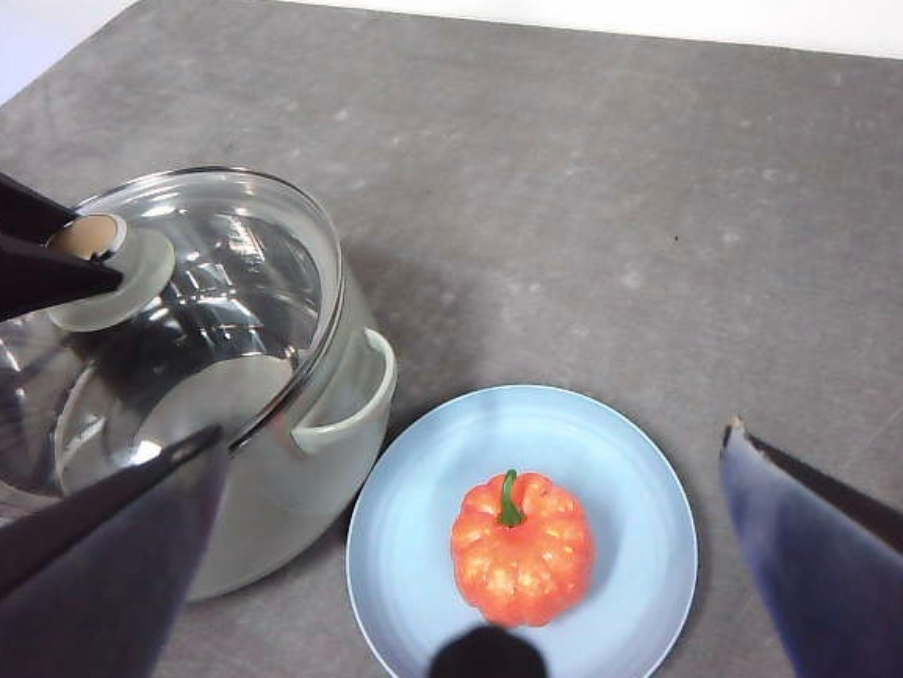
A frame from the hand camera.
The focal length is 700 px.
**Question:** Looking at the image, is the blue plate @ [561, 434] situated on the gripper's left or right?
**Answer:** right

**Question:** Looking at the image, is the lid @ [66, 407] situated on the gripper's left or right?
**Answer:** left

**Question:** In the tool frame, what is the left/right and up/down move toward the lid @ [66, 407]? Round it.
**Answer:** left: 26 cm, down: 15 cm

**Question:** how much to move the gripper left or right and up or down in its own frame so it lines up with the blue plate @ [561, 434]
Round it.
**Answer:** right: 6 cm, down: 17 cm

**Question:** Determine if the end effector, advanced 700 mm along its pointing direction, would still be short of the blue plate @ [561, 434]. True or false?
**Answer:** false

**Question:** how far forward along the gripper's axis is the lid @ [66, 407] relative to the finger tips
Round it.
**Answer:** around 29 cm

